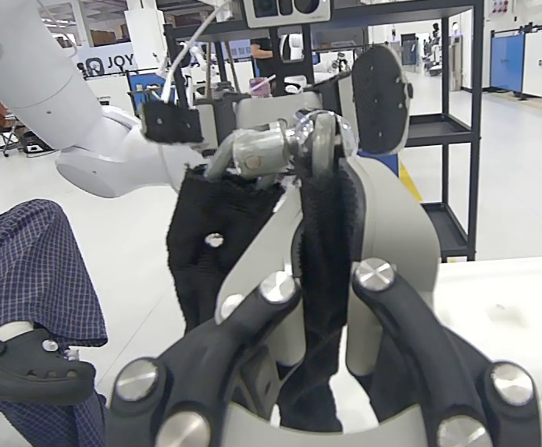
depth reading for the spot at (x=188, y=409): 7 centimeters
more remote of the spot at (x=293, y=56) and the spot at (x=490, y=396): the spot at (x=293, y=56)
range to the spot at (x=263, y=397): 9 centimeters
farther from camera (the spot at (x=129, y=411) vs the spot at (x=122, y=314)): the spot at (x=122, y=314)
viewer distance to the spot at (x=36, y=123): 44 centimeters
